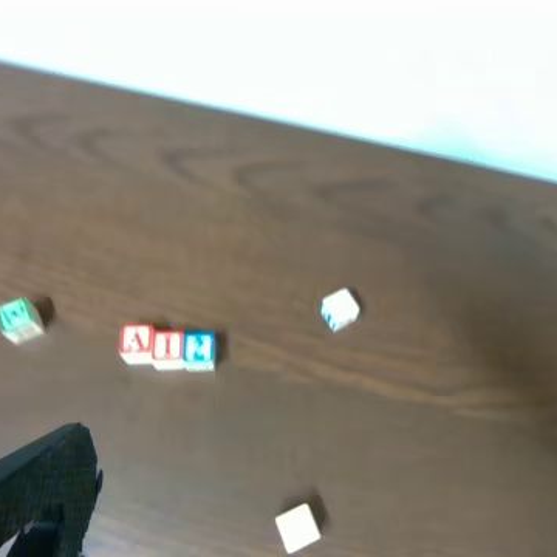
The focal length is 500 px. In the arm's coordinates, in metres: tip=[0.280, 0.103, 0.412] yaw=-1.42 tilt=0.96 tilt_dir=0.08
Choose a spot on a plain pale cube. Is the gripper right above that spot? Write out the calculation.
Plain pale cube: at (297, 523)
Spot straight below the gripper: (290, 546)
Error right in the picture ≈ 0.006 m
Error up in the picture ≈ 0.016 m
Picture right, in the arm's axes = (cos(yaw), sin(yaw)) = (cos(-1.42), sin(-1.42)) = (0.150, -0.989)
Picture up, in the arm's axes = (-sin(yaw), cos(yaw)) = (0.989, 0.150)
Move = error right × picture right + error up × picture up = 0.006 × (0.150, -0.989) + 0.016 × (0.989, 0.150) = (0.017, -0.004) m
New position = tip + move = (0.280, 0.103) + (0.017, -0.004) = (0.297, 0.099) m
Length of the move = √(0.017² + (-0.004)²) = 0.017 m
Lined up (within 0.02 m)? 0.017 < 0.02, so yes
